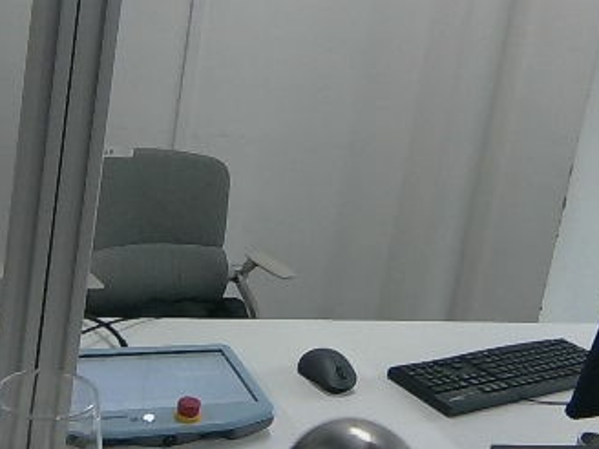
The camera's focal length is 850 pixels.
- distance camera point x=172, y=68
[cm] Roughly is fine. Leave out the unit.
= 267
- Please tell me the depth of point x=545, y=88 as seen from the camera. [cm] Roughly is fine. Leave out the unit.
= 251
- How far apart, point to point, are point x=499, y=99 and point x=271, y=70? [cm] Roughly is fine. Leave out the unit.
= 74
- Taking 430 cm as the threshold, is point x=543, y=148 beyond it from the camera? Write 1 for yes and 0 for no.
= 0
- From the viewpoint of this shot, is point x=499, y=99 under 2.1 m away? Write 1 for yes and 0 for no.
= 0
